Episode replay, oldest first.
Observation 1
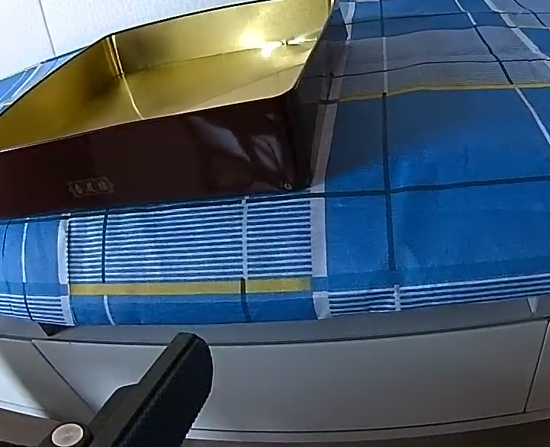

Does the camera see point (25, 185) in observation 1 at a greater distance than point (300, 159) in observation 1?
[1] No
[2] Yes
2
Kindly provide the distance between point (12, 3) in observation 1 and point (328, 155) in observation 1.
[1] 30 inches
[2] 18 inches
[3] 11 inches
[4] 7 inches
1
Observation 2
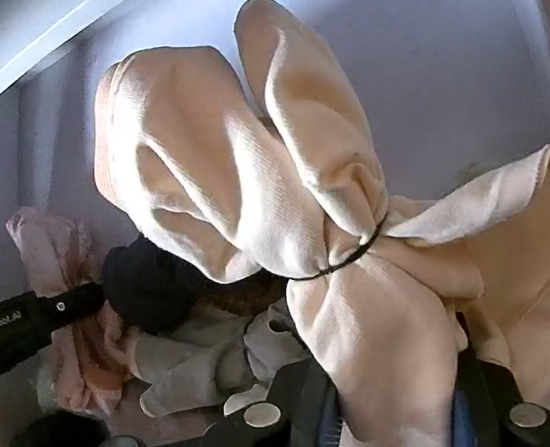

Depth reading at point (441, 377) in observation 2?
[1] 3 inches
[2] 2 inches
1
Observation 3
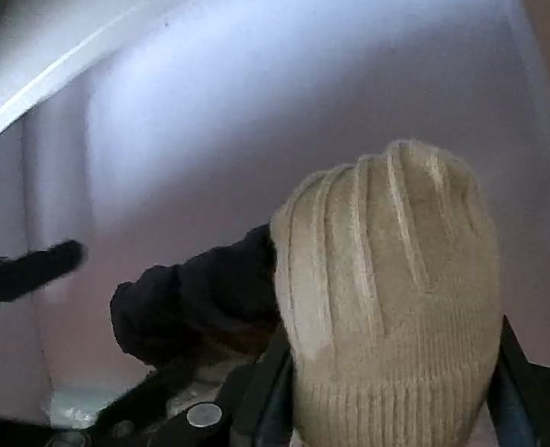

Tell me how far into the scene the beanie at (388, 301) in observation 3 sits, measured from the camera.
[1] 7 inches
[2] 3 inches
2
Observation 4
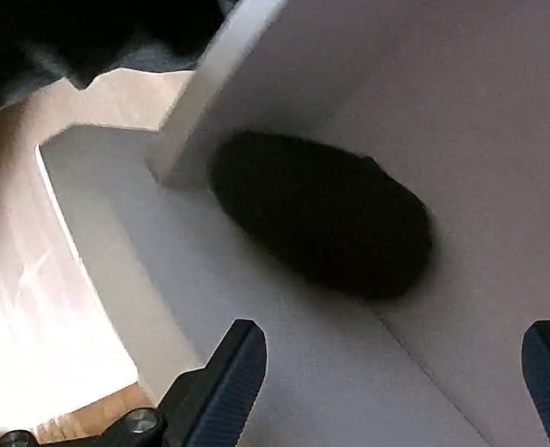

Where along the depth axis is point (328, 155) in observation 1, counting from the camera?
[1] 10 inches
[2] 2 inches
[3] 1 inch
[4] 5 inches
1
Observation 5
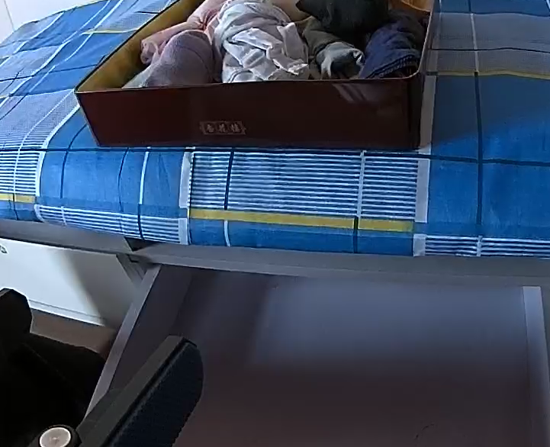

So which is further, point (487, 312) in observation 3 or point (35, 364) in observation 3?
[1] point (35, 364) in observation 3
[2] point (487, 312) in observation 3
1
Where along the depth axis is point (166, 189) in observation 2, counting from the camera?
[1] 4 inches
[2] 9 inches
1
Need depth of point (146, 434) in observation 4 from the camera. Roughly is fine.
3 inches
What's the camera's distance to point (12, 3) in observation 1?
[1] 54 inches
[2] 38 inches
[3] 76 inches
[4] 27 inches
4
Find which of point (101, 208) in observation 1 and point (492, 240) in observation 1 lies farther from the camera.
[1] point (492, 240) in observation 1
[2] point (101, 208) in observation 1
2
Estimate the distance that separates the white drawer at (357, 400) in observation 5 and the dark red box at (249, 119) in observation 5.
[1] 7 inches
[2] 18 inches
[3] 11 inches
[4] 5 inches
3
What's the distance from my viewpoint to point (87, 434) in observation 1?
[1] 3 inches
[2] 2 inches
1
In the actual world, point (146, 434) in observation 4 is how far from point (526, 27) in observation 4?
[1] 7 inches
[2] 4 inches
1
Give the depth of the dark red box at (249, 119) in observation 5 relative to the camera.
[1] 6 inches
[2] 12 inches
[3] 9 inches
2
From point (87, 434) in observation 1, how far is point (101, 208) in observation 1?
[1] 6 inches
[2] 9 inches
2
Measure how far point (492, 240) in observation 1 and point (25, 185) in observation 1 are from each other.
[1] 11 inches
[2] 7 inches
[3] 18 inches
1
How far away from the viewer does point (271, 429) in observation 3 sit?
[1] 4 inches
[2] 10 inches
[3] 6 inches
1
